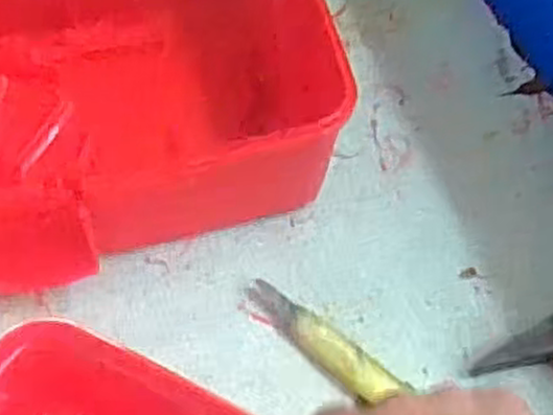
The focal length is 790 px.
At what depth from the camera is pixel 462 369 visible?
16.72 inches

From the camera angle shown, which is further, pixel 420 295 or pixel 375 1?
pixel 375 1

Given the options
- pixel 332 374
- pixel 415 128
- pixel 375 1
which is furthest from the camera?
pixel 375 1

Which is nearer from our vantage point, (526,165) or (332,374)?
(332,374)

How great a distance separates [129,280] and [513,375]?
216mm

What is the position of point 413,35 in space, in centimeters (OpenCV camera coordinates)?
(9.0, -11.4, 56.0)

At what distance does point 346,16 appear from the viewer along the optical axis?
1.873 ft

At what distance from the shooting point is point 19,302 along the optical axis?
1.438 feet

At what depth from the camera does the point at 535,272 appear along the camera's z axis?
460 mm

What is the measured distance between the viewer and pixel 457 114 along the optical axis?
1.700 feet

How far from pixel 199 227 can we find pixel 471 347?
0.167 metres

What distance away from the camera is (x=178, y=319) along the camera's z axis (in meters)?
0.437

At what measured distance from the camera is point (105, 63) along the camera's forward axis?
1.668ft

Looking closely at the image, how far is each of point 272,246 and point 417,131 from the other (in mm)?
122

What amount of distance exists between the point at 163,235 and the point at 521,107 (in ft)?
0.787

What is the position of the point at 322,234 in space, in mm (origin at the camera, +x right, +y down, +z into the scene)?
(26, 17, 467)

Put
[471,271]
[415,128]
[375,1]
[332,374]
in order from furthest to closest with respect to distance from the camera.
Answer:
[375,1], [415,128], [471,271], [332,374]

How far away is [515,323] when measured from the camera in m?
0.441

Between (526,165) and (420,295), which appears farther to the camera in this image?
(526,165)

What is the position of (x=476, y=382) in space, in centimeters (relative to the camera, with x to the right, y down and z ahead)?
(10.5, 9.3, 42.3)

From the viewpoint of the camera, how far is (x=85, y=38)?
20.37 inches

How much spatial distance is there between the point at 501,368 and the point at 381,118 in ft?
0.572

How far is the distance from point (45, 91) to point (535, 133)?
30.7 centimetres
